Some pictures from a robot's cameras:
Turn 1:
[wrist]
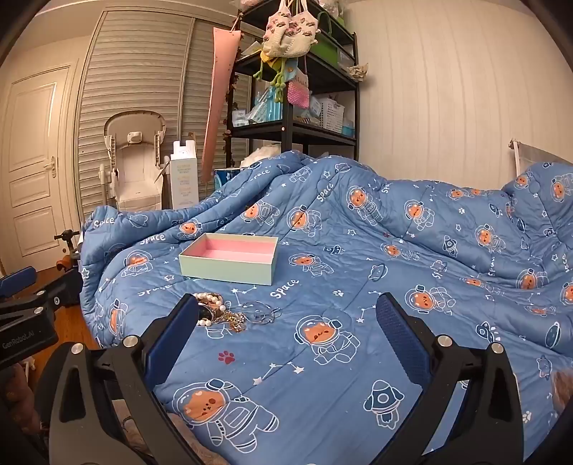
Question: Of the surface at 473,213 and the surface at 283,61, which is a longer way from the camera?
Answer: surface at 283,61

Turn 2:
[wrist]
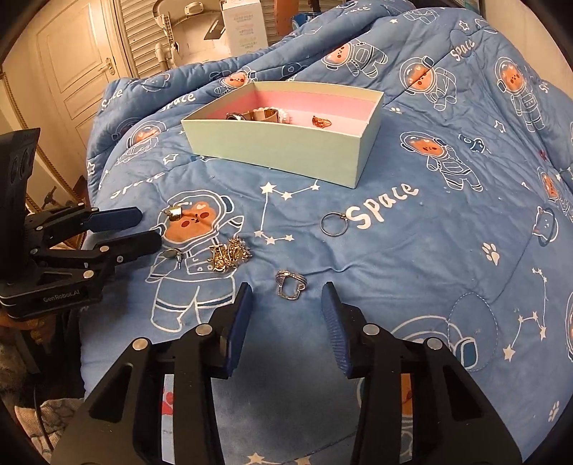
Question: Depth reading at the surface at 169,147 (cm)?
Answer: 25.3

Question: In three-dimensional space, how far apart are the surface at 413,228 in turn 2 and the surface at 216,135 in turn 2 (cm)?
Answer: 20.0

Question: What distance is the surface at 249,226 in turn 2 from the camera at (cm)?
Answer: 15.7

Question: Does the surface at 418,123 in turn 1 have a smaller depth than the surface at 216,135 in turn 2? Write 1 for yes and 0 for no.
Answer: 0

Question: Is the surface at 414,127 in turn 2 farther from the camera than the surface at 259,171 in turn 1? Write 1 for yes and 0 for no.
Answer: 0

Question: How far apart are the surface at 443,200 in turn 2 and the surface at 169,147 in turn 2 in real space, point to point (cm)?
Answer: 32.2

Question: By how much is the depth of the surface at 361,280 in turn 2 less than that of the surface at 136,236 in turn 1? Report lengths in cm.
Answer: 37.2

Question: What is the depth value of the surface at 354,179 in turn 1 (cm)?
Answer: 66.3

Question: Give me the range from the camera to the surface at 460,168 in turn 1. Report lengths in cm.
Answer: 102.3

